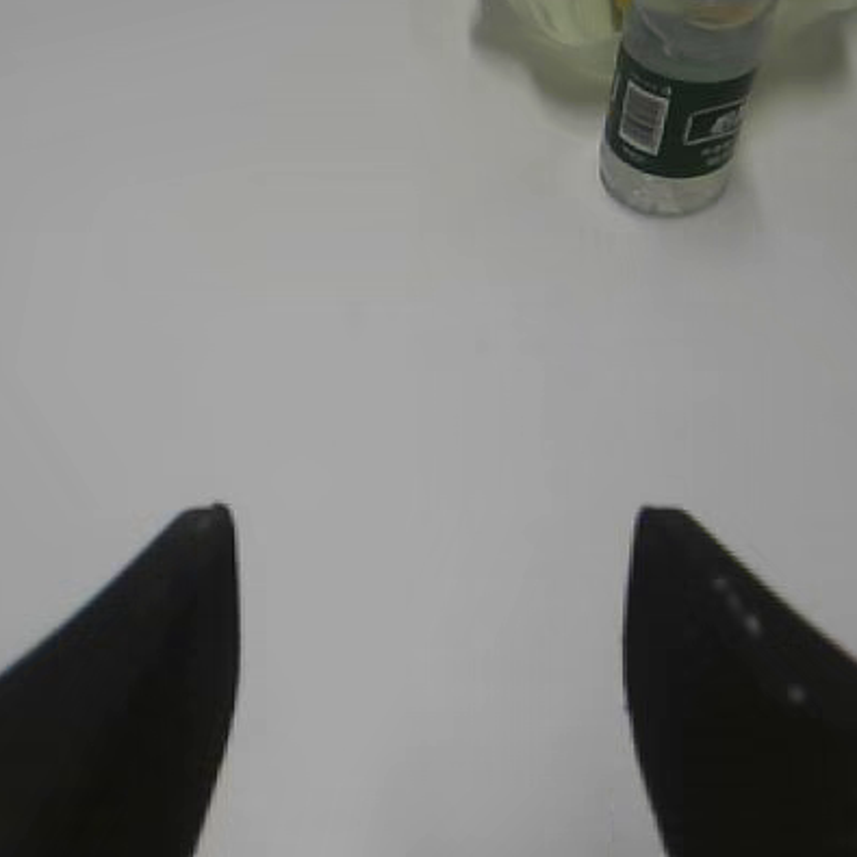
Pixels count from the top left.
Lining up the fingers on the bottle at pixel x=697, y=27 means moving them 10.8 centimetres to the right and 2.6 centimetres up.
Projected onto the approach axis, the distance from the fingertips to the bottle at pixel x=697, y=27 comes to 32.5 centimetres.
